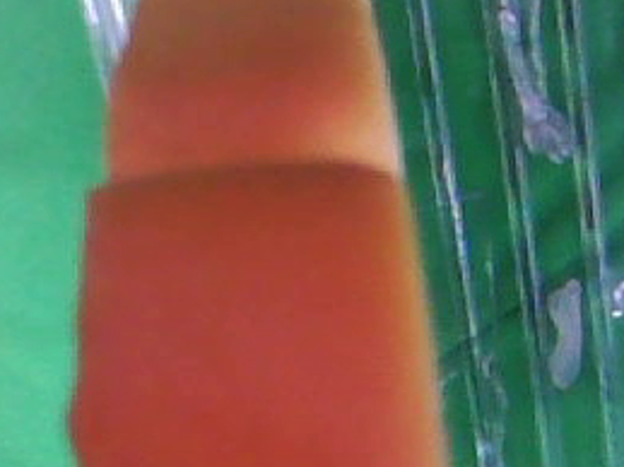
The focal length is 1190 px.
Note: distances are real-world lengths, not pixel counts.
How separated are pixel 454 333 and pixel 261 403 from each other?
138 mm

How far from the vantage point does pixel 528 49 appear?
0.182m

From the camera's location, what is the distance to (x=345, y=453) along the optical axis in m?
0.064

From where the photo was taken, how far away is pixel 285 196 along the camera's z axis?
6.9 cm

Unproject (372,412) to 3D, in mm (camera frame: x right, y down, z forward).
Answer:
(3, 10, 65)

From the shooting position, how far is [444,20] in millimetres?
180

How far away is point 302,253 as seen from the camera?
6.7 centimetres

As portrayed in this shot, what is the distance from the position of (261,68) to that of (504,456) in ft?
0.477

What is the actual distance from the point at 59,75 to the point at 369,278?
127 mm

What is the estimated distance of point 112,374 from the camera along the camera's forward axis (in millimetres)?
65

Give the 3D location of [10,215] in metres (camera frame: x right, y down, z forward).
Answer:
(-0.049, -0.003, 0.192)

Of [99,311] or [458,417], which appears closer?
[99,311]

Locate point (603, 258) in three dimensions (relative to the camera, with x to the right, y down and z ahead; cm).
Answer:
(4.7, 0.4, 19.4)

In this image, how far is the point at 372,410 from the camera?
65 millimetres

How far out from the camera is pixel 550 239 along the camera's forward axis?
0.633ft

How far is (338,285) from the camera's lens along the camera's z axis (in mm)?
67

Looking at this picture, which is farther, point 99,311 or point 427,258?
point 427,258
